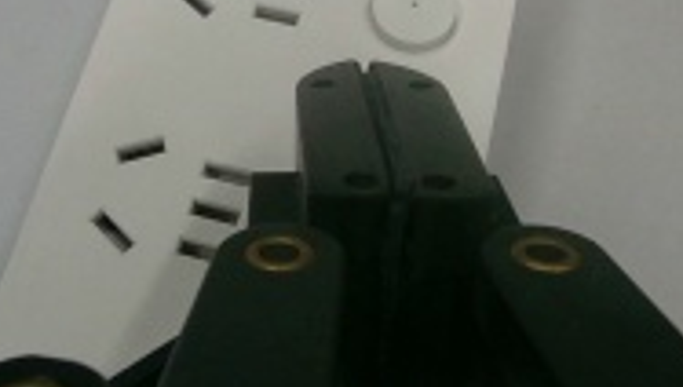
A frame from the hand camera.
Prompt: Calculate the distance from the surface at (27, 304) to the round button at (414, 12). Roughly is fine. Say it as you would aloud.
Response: Eight centimetres

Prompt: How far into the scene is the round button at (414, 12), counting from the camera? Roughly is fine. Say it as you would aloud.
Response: Thirteen centimetres

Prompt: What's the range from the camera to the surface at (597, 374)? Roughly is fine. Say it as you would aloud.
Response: Six centimetres

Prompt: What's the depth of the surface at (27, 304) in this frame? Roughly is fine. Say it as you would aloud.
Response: Twelve centimetres

